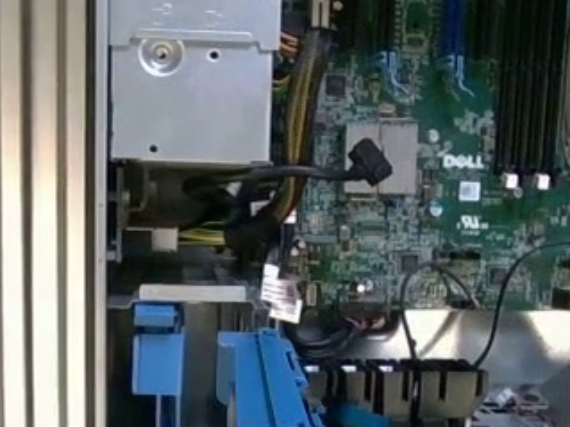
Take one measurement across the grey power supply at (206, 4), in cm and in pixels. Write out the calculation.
True span ~ 6.5 cm
Edges: (109, 4), (279, 4)
Span in the image = 279 - 109 = 170 px
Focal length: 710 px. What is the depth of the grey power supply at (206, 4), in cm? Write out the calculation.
Depth = focal length * true span / span in the image = 710 * 6.5 / 170 = 27.1 cm
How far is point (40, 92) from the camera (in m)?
0.434
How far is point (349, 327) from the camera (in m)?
0.439
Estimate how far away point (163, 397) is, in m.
0.329
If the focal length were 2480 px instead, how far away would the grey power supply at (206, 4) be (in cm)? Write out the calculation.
Depth = focal length * true span / span in the image = 2480 * 6.5 / 170 = 94.8 cm
